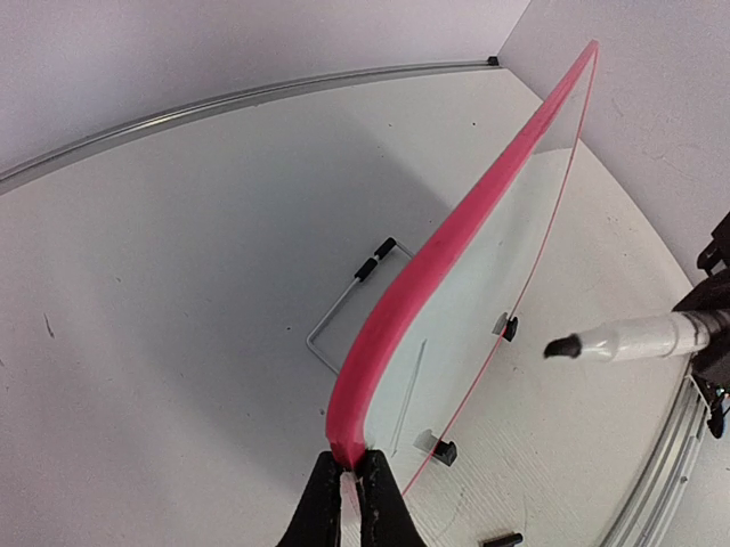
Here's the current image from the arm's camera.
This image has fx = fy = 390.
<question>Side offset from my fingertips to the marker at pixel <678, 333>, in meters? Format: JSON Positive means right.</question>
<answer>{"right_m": 0.070}</answer>
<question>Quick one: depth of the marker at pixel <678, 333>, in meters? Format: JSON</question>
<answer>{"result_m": 0.063}</answer>
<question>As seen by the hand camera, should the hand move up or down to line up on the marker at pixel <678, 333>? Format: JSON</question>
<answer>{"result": "up"}</answer>
